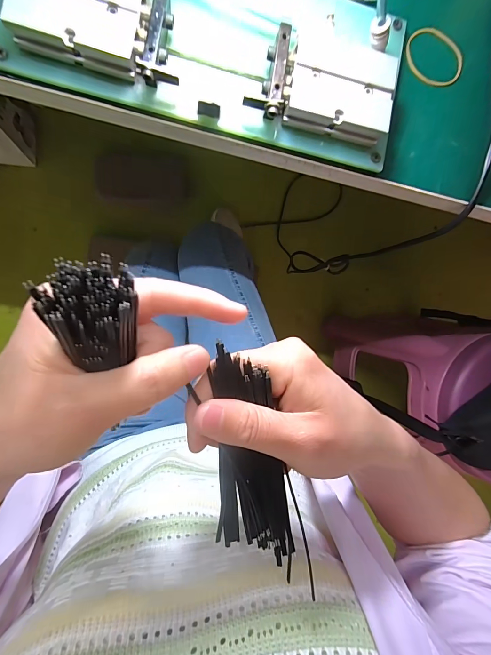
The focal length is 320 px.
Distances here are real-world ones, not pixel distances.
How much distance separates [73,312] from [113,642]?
0.163 meters

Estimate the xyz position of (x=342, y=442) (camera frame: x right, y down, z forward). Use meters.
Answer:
(0.045, 0.053, 0.150)

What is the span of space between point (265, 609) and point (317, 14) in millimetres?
374

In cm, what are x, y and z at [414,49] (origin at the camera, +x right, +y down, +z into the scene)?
(13.7, -22.6, 26.3)

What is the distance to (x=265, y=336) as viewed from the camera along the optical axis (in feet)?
1.573

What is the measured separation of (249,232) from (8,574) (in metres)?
0.930

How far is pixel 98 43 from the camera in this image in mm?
199

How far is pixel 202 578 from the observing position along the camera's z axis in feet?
0.600

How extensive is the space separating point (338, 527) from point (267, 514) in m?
0.101

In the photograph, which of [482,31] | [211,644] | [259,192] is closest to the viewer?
[211,644]

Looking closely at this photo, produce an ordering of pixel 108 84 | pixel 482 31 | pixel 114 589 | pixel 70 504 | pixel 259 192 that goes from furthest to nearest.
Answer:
pixel 259 192 → pixel 70 504 → pixel 482 31 → pixel 108 84 → pixel 114 589

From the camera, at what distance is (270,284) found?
1031 mm

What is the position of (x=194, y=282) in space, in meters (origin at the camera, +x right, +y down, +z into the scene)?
(-0.077, -0.068, 0.493)

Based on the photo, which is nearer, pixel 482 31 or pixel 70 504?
pixel 482 31

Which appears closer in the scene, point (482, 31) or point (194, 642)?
point (194, 642)

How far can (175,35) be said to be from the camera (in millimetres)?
226

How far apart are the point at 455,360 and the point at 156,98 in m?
0.625

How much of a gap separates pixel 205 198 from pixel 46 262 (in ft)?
1.649

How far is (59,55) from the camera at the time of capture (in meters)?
0.207

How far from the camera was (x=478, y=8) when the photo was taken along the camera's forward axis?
0.273m

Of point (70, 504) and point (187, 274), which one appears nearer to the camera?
point (70, 504)

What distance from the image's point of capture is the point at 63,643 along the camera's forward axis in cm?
15.1

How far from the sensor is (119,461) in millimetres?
350
